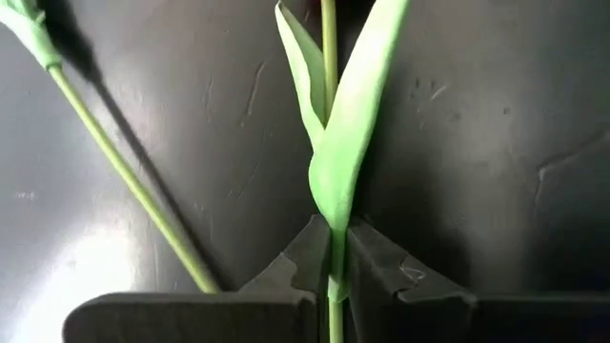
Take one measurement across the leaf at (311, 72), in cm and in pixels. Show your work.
Actual span: about 1.1 cm
Opposite edges: (293, 77), (323, 69)
Span in the image = sqrt((323 - 293)^2 + (77 - 69)^2) = 31 px
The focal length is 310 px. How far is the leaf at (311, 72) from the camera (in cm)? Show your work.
Distance = focal length * actual span / span in the image = 310 * 1.1 / 31 = 11.0 cm
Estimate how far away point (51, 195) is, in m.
0.150
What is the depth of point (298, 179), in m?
0.112
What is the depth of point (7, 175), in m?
0.160
